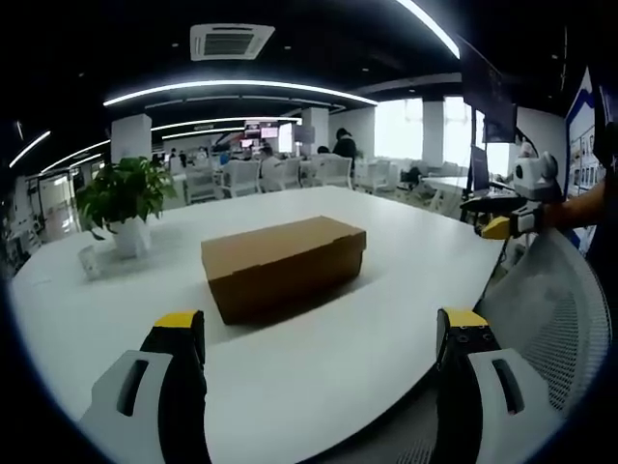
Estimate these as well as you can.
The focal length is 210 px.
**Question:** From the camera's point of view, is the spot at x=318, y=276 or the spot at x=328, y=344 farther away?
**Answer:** spot at x=318, y=276

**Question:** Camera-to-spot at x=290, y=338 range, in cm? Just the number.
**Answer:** 26.9

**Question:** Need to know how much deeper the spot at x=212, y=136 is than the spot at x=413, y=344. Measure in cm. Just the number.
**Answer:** 545.7

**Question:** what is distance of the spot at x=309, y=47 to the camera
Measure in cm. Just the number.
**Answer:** 260.2

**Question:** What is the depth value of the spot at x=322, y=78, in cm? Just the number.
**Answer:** 409.4

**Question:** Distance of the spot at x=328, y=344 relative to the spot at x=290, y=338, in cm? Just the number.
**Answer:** 5.8

